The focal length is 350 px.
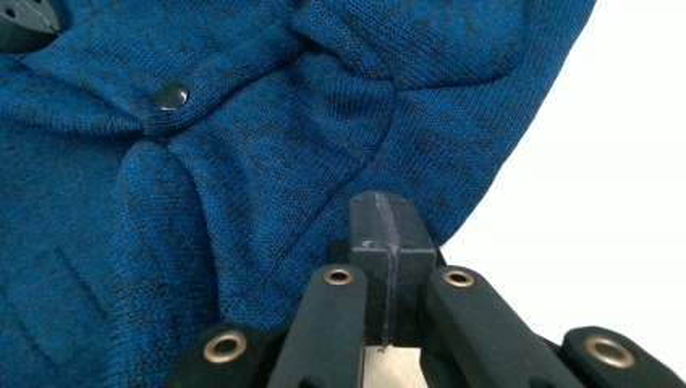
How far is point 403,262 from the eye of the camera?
7.3 cm

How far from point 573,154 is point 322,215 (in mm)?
98

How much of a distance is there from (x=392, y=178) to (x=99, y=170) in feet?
0.336

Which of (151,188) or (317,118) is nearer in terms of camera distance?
(151,188)

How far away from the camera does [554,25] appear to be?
0.441 ft

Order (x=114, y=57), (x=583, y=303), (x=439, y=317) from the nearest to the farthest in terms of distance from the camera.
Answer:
1. (x=439, y=317)
2. (x=583, y=303)
3. (x=114, y=57)

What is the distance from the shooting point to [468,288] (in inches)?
2.61

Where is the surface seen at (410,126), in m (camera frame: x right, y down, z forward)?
(0.024, -0.023, 0.123)

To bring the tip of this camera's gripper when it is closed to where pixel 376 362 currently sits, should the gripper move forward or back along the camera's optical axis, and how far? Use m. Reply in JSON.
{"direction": "back", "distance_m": 0.028}

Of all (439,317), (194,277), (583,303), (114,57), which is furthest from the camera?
(114,57)

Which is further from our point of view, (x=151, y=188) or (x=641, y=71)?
(x=641, y=71)

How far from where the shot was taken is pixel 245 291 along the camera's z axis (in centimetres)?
8.7

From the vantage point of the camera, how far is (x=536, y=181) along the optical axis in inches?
4.88

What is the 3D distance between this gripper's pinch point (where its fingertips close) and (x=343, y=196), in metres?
0.015

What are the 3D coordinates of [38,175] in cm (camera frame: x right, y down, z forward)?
(-11.0, -0.7, 12.6)

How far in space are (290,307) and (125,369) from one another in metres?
0.037

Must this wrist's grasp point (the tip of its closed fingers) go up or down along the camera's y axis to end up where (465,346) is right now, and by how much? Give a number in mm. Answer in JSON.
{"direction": "down", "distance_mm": 17}

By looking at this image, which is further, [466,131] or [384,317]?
[466,131]

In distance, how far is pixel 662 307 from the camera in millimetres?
107

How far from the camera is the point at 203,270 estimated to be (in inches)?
3.45

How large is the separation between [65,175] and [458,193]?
138mm

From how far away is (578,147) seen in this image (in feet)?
0.423

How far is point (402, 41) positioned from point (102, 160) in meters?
0.114

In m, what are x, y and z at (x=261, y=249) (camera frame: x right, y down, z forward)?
(-0.024, 0.017, 0.106)

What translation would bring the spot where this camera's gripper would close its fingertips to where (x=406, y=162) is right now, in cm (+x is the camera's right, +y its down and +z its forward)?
(1.3, -1.7, 0.6)

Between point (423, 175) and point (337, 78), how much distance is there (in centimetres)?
4.7

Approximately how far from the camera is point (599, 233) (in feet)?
0.382
